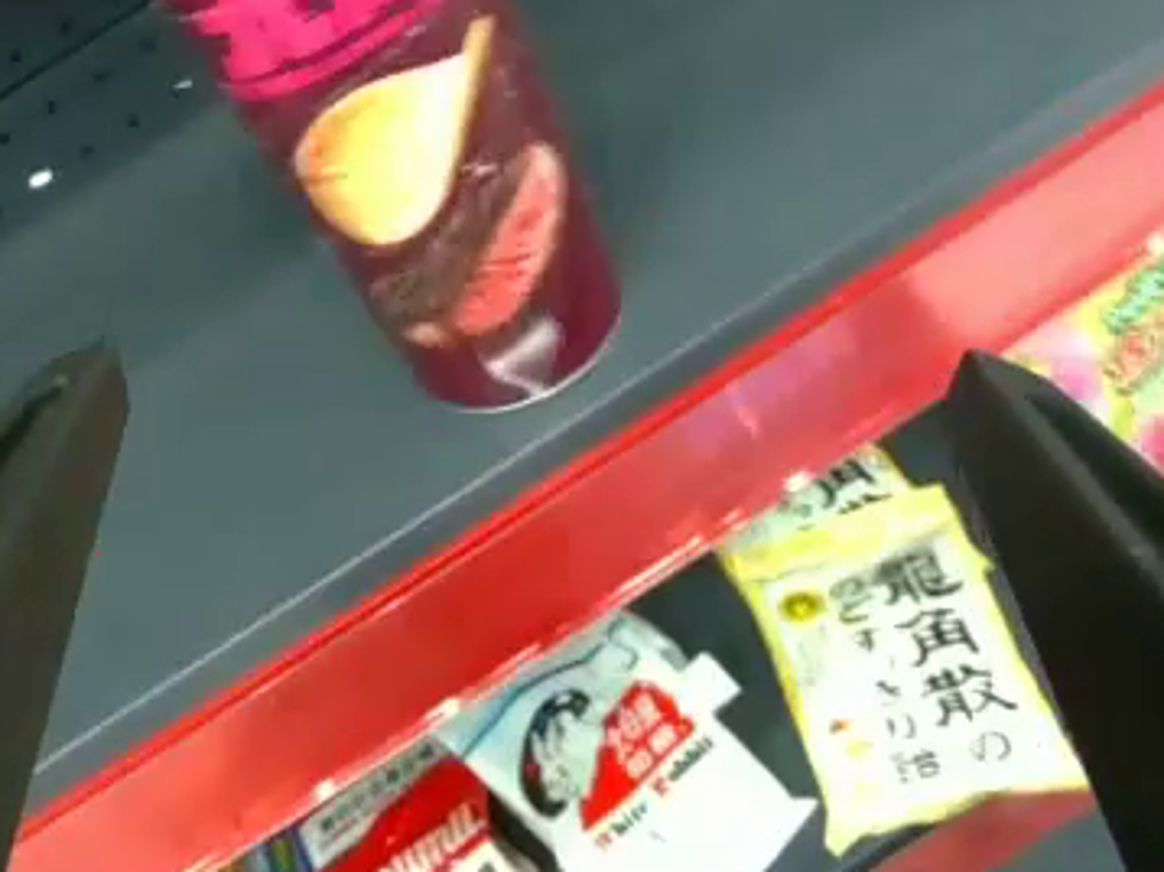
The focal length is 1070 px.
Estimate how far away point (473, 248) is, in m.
0.240
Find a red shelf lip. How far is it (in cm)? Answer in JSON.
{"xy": [850, 366], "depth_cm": 27.0}
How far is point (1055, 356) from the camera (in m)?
0.530
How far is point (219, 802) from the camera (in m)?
0.270
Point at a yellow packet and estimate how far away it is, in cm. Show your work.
Pixel: (931, 733)
Edge pixels: (855, 513), (955, 812)
Size in the image = √((955 − 855)² + (812 − 513)²) = 315 px
Physical size ≈ 18.2 cm
Depth = focal length × physical size / size in the image = 1070 × 18.2 / 315 = 61.8 cm
